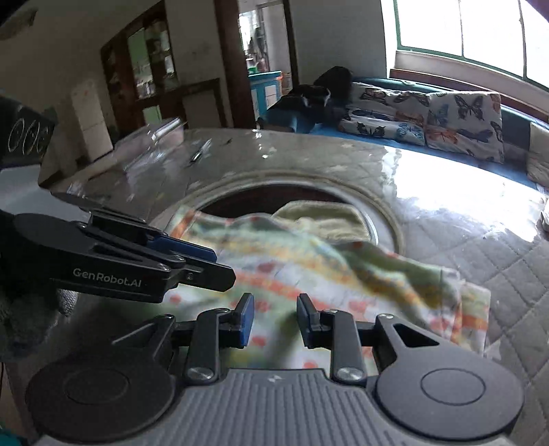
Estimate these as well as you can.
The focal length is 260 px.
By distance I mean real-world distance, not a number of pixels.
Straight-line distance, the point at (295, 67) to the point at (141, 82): 3.425 meters.
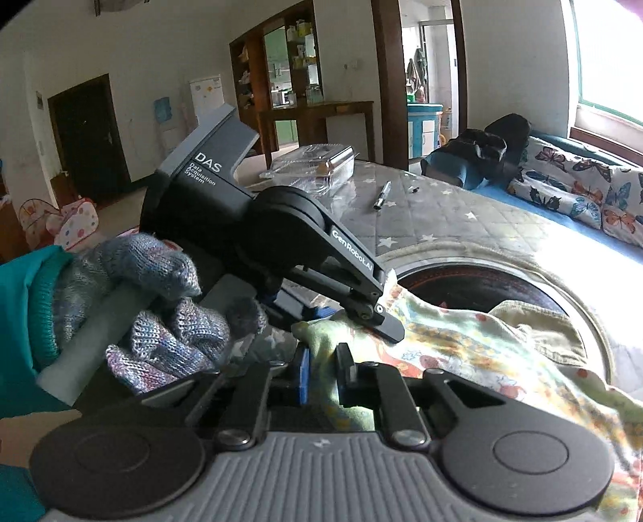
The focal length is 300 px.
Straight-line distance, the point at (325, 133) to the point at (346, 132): 0.344 meters.
